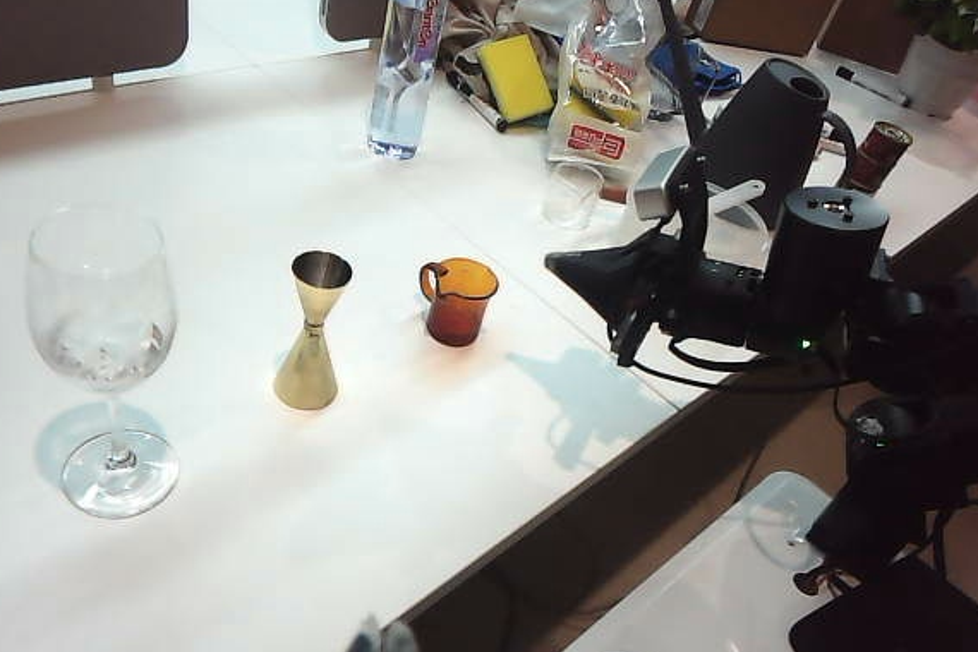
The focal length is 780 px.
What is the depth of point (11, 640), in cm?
45.3
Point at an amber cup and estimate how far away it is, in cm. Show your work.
Location: (458, 285)
Edges: (454, 257), (469, 344)
Apparent size = √((469 − 454)² + (344 − 257)²) = 88 px
Physical size ≈ 8.0 cm
Depth = focal length × physical size ÷ apparent size = 780 × 8.0 ÷ 88 = 70.9 cm
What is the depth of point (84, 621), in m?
0.470
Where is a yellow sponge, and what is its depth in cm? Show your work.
Location: (512, 67)
Edges: (500, 40), (530, 115)
Apparent size = √((530 − 500)² + (115 − 40)²) = 81 px
Physical size ≈ 10.4 cm
Depth = focal length × physical size ÷ apparent size = 780 × 10.4 ÷ 81 = 100.1 cm
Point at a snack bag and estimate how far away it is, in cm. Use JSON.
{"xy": [603, 105], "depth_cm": 98.2}
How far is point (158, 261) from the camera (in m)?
0.422
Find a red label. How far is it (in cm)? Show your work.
Location: (606, 144)
Edges: (570, 134), (623, 149)
Apparent size = √((623 − 570)² + (149 − 134)²) = 55 px
Physical size ≈ 6.8 cm
Depth = focal length × physical size ÷ apparent size = 780 × 6.8 ÷ 55 = 96.4 cm
